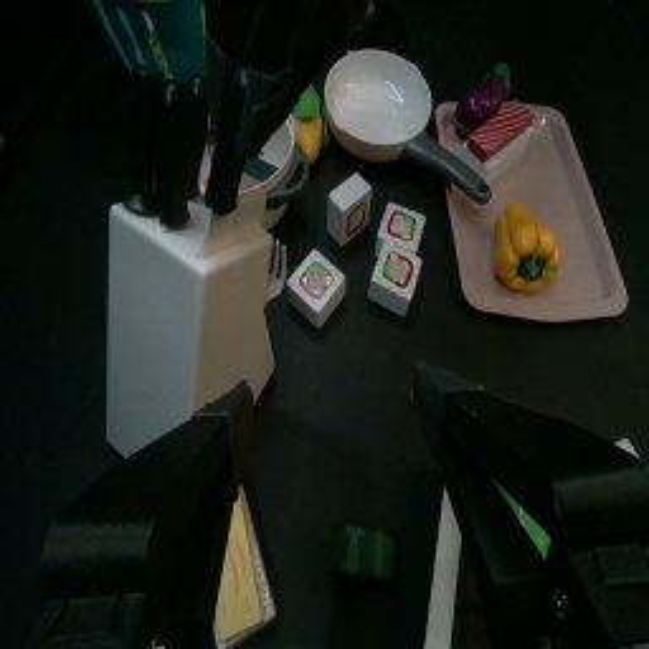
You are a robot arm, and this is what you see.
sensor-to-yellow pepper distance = 32.6 cm.
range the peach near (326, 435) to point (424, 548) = Not in the image.
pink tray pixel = (579, 257)
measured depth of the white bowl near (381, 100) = 45.6 cm.
